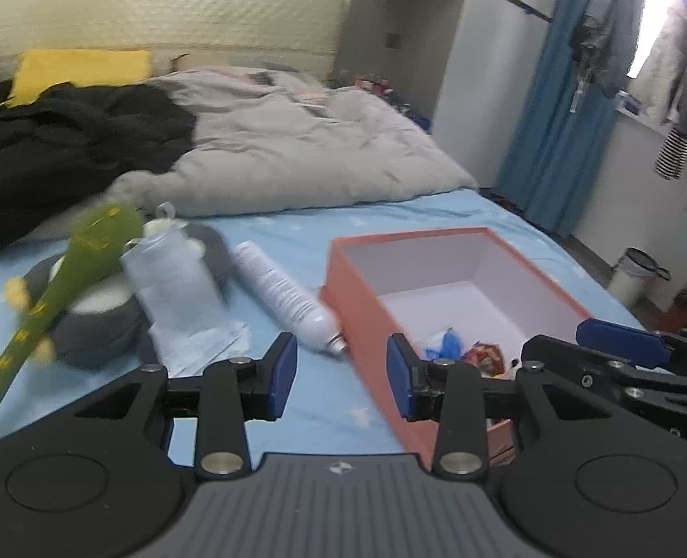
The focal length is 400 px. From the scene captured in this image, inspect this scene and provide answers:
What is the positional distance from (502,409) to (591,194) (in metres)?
2.576

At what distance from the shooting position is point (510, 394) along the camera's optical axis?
0.093m

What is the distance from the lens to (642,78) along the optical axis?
1181 mm

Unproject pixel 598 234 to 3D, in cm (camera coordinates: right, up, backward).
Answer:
(157.8, 24.9, -214.2)

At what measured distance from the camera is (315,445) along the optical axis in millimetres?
424

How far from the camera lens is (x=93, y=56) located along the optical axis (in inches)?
51.74

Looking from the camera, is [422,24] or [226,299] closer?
[226,299]

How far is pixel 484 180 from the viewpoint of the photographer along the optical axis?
2.485 m

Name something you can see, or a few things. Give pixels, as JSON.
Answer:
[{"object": "bed", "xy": [333, 227]}]

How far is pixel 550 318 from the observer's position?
0.580 m

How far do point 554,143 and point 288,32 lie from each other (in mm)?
1654

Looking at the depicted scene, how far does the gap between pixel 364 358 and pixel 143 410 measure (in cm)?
44.3

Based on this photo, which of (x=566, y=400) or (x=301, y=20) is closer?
(x=566, y=400)

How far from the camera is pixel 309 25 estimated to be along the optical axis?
176.4 centimetres

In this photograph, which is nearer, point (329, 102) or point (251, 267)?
point (251, 267)

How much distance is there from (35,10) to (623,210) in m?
3.250

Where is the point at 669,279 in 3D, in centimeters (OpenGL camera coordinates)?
(180.2, -4.2, -170.9)

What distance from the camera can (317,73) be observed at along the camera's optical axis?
6.377ft
